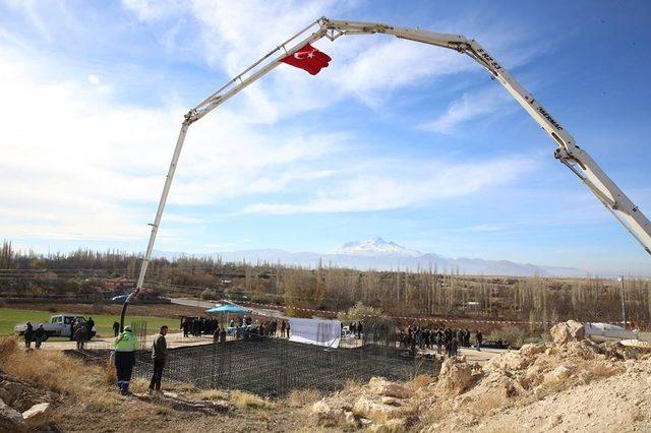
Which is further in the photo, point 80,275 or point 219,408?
point 80,275

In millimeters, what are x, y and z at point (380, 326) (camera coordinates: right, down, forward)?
(2980, 5932, 25875)

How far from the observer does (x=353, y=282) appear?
68438mm

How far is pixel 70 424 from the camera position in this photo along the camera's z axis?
9.05 meters

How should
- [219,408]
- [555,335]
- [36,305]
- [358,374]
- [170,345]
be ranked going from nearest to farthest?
[219,408]
[555,335]
[358,374]
[170,345]
[36,305]

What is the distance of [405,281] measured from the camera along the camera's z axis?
232ft

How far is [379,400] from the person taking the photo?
11.8 meters

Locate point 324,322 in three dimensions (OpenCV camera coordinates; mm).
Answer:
(-28, 5820, 26359)

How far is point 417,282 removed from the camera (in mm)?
70562

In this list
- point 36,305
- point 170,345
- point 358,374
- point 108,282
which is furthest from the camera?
point 108,282

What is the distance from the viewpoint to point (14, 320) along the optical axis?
32031mm

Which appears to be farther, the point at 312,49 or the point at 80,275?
the point at 80,275

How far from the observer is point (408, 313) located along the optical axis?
56.4 metres

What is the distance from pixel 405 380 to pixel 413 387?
3310mm

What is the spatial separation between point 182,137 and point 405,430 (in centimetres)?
996

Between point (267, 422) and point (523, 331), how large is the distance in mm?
29162

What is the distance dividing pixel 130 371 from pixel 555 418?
945 cm

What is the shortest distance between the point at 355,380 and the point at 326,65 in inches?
416

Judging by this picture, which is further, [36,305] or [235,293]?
[235,293]

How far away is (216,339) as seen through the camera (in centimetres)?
2238

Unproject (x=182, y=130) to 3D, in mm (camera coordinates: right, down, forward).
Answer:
(-4258, -2561, 14344)

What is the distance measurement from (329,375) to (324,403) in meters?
6.43

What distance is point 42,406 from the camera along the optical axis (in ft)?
27.2
